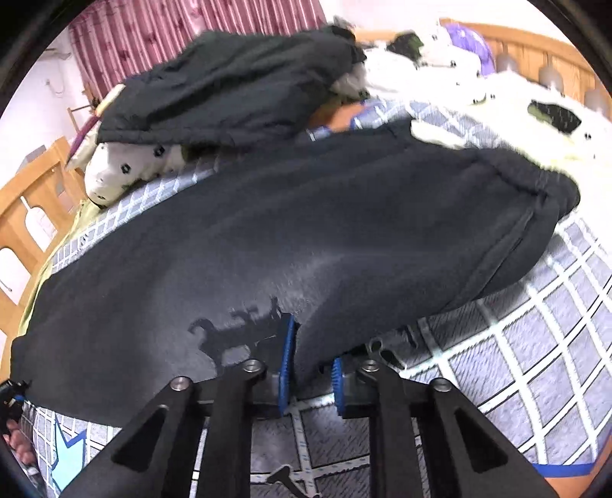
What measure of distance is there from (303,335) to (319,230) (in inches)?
2.66

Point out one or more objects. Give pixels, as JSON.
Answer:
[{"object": "bed", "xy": [536, 364]}]

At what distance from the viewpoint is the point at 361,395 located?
0.070 m

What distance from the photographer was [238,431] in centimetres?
4.7

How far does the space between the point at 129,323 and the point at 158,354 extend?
0.049m

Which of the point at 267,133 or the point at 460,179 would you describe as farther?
the point at 267,133

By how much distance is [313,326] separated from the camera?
11.7 centimetres

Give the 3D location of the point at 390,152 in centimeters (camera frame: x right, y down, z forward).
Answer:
(8.5, -11.6, 22.6)

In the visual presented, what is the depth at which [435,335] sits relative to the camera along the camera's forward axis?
11.7 centimetres

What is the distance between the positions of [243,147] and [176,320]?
27.0 centimetres

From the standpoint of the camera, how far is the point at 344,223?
0.488ft

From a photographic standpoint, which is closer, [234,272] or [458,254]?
[458,254]

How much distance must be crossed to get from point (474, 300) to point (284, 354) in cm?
12.0

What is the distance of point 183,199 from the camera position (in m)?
0.283

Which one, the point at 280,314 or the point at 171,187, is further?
the point at 171,187

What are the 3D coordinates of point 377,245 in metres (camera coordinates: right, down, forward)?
(0.039, -0.009, 0.134)

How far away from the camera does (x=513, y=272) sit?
0.336 feet

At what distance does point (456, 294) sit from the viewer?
10.8 centimetres
